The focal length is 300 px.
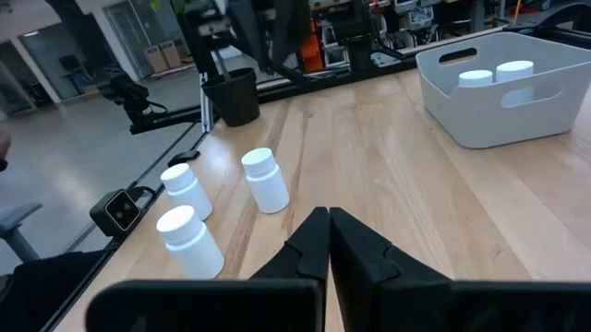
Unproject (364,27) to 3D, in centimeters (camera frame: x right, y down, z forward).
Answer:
(14.3, -29.9, 63.2)

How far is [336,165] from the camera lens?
0.408 metres

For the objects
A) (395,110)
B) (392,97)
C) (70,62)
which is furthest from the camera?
(70,62)

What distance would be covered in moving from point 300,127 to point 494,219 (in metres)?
0.356

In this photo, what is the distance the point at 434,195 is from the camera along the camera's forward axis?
310mm

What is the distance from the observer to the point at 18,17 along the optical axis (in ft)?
13.748

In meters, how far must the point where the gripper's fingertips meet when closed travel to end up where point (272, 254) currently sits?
0.206

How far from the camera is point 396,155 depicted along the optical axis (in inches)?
15.41

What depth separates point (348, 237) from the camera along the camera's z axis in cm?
7.9

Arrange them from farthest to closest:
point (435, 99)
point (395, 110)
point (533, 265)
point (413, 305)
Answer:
1. point (395, 110)
2. point (435, 99)
3. point (533, 265)
4. point (413, 305)

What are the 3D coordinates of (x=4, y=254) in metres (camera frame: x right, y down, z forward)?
(-1.980, 0.585, 2.002)

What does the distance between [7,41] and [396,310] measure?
623.0 cm

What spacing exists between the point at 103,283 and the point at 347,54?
62.3cm

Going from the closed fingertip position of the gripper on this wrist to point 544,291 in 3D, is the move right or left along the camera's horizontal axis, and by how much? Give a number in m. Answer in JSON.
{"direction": "right", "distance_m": 0.018}

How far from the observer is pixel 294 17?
293mm

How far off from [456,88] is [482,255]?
0.600 feet

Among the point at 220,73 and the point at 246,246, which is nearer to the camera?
the point at 246,246

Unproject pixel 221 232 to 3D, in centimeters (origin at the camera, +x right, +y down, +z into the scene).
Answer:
(-8.9, 7.7, 35.1)

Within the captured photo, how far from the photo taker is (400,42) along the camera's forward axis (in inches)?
88.60

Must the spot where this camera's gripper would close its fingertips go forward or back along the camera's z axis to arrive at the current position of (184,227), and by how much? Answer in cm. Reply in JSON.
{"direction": "forward", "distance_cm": 15.1}

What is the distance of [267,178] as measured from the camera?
1.087 feet

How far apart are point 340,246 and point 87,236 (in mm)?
2639

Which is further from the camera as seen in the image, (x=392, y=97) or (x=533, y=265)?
(x=392, y=97)

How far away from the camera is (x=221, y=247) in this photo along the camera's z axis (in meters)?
0.329

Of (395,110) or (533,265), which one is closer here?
(533,265)

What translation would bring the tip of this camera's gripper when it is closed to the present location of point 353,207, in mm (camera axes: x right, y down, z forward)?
(51, 26, 217)

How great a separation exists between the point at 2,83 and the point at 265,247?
6149mm
